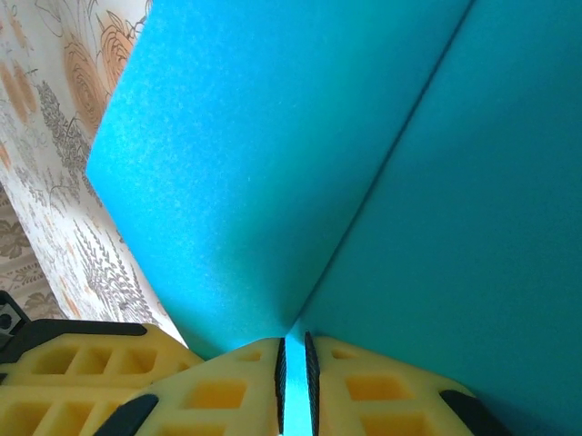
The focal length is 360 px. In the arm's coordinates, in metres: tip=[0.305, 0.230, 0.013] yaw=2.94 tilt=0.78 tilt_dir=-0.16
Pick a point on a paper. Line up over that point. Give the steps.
Paper: pixel (274, 163)
Spot straight below the gripper: (302, 349)
Offset right in the picture ≈ 0.000 m
Offset up in the picture ≈ 0.053 m
Picture right, in the arm's axes = (cos(yaw), sin(yaw)) = (cos(2.94), sin(2.94)) = (-0.980, 0.200)
Picture up, in the arm's axes = (-sin(yaw), cos(yaw)) = (-0.200, -0.980)
Move = offset right × picture right + offset up × picture up = 0.000 × (-0.980, 0.200) + 0.053 × (-0.200, -0.980) = (-0.011, -0.052) m
New position = tip + move = (0.305, 0.230) + (-0.011, -0.052) = (0.294, 0.178) m
Distance to move = √((-0.011)² + (-0.052)²) = 0.053 m
Lined up before moving (within 0.02 m)? 0.053 ≥ 0.02, so no
